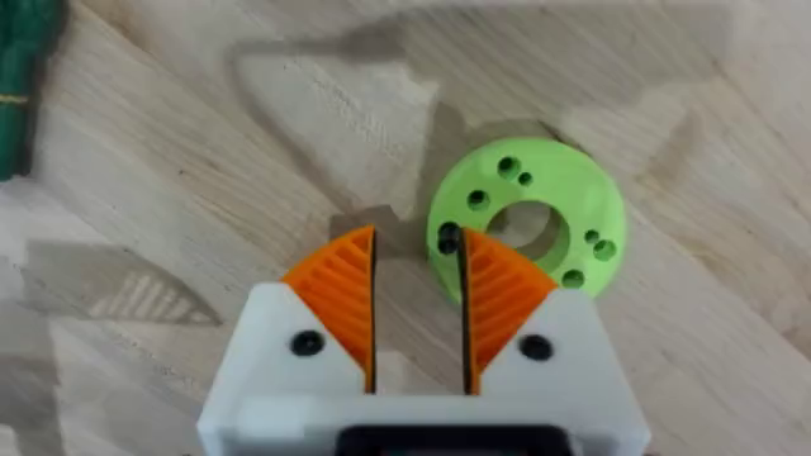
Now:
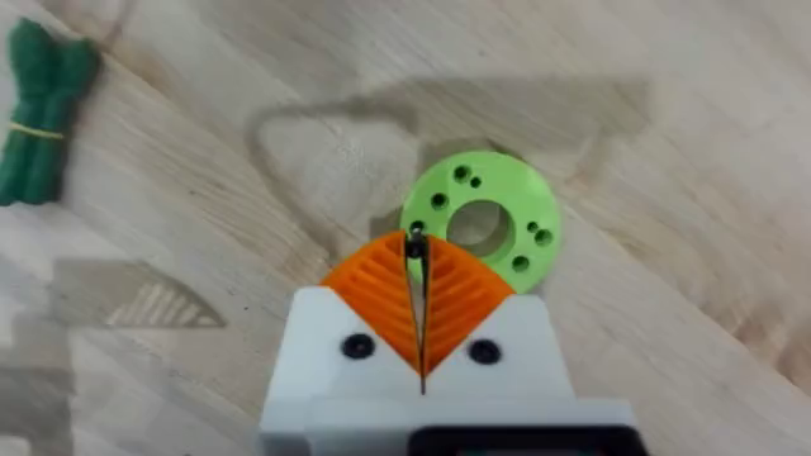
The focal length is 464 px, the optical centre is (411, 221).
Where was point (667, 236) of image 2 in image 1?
[754, 250]
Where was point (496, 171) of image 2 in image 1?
[551, 166]
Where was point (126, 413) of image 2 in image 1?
[115, 409]
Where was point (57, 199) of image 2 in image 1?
[27, 173]
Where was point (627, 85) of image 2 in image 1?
[731, 59]
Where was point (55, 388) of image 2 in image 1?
[38, 378]
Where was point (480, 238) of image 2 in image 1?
[526, 241]
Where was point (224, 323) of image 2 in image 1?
[220, 321]
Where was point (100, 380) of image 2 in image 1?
[86, 373]
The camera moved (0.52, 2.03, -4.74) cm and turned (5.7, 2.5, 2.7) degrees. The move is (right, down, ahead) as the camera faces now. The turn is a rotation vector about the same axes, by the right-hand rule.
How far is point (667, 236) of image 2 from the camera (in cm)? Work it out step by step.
In image 1: (754, 250)
Lens distortion: small
Corrected for the turn = (754, 250) rotated by (-5.7, -2.5, -2.7) degrees = (729, 280)
Shift in x = 729 - 667 = 62 px
Pixels from centre = 729 - 411 = 318 px
Depth = (focal length · move right - pixels from centre · move ahead) / shift = (464 · 0.52 - 318 · (-4.74)) / 62 = (241.28 - (-1507.32)) / 62 = 1748.6 / 62 = 28.2 cm
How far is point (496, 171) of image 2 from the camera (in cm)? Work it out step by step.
In image 1: (551, 166)
Lens distortion: small
Corrected for the turn = (551, 166) rotated by (-5.7, -2.5, -2.7) degrees = (527, 207)
Shift in y = 207 - 171 = 36 px
Pixels from centre = 207 - 221 = -14 px
Depth = (focal length · move down - pixels from centre · move ahead) / shift = (464 · 2.03 - (-14) · (-4.74)) / 36 = (941.92 - 66.36) / 36 = 875.56 / 36 = 24.3 cm
